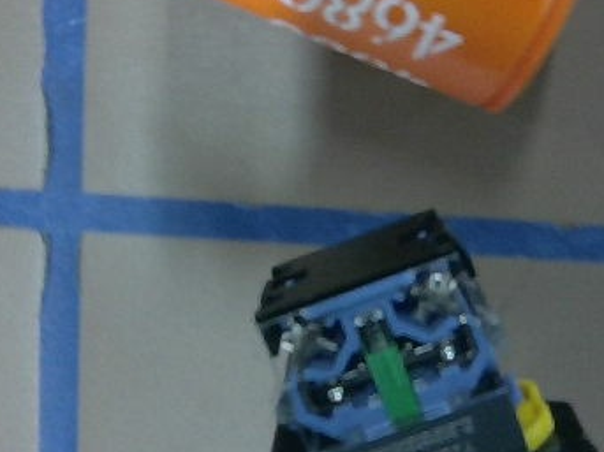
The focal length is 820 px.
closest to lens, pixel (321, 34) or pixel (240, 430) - Pixel (321, 34).
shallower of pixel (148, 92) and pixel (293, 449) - Pixel (293, 449).
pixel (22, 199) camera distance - 203 millimeters.
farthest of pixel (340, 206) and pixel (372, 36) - Pixel (340, 206).
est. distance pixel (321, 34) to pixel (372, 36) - 11 millimeters.
